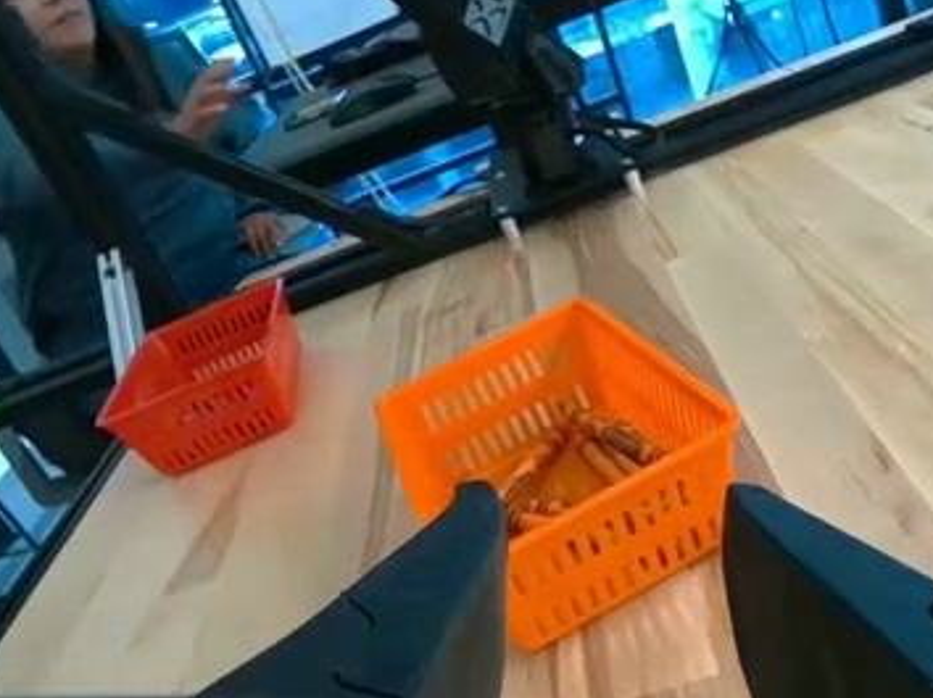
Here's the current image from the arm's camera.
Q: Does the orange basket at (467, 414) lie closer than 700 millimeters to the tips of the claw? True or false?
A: True
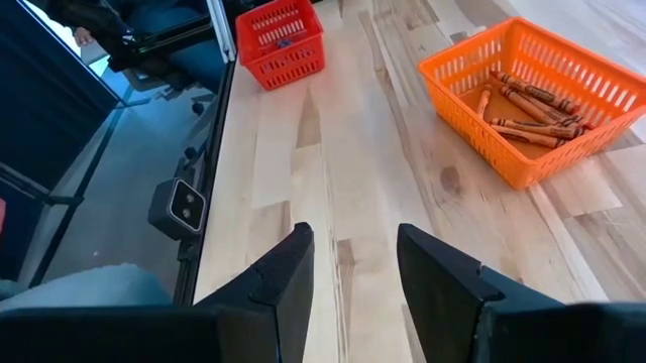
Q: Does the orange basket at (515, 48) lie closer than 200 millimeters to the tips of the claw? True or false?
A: False
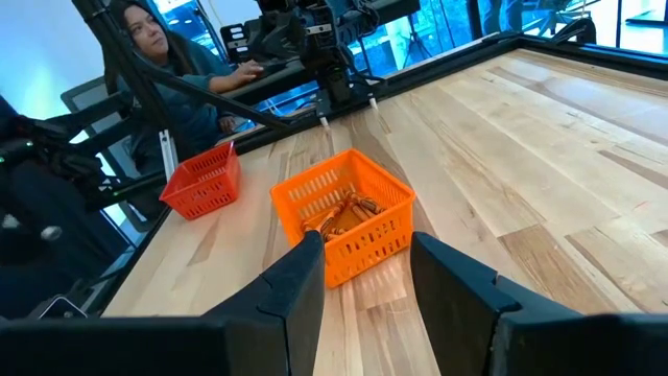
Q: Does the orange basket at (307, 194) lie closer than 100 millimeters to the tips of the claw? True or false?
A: False
